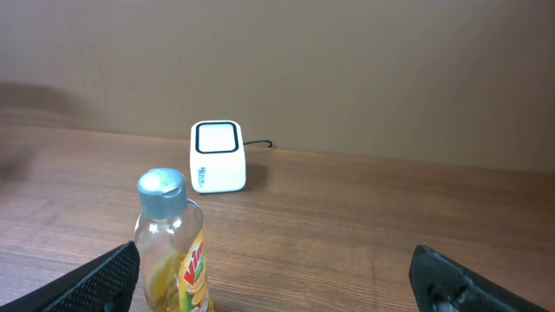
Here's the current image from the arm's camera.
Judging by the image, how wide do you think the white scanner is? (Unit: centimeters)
8.8 centimetres.
